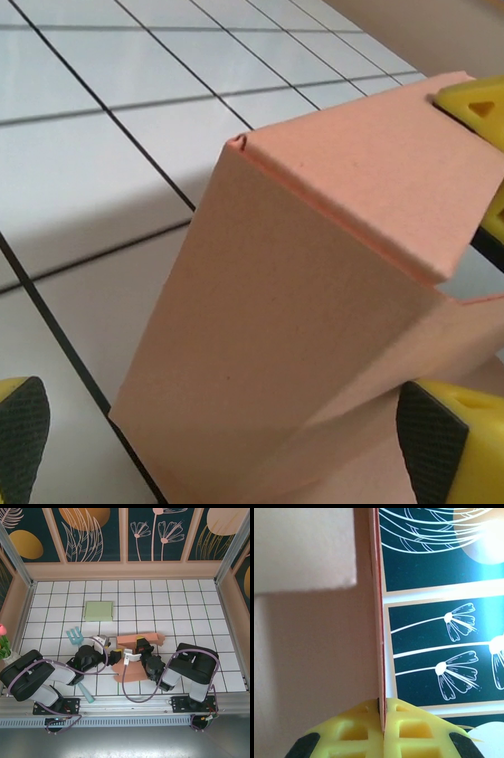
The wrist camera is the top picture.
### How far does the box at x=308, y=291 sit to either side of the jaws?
14mm right

